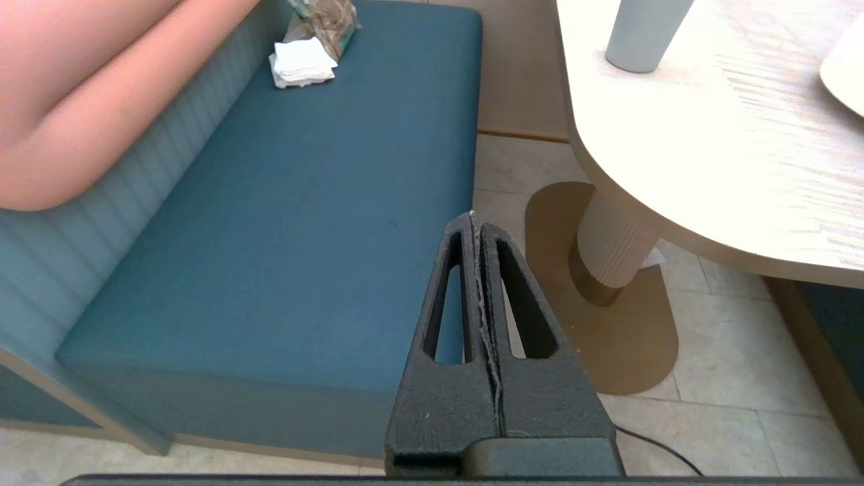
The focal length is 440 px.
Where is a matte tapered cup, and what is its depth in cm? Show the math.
Pixel: (631, 32)
Edges: (615, 22), (671, 38)
Span in the image = √((671 − 615)² + (38 − 22)²) = 58 px
Real span ≈ 6.1 cm
Distance = focal length × real span ÷ span in the image = 440 × 6.1 ÷ 58 = 46.3 cm
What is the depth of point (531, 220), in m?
1.336
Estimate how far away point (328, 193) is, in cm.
73.7
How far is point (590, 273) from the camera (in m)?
1.076
